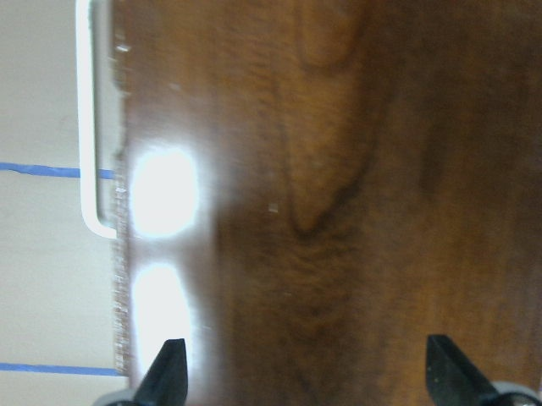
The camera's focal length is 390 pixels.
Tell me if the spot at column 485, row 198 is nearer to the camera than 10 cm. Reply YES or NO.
NO
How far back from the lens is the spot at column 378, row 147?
20.9 cm
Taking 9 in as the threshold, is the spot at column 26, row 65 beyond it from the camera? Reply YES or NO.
YES
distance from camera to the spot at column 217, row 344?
22.8 cm
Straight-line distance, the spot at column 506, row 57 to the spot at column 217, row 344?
22.2 cm
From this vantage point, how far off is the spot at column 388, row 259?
22.2 cm
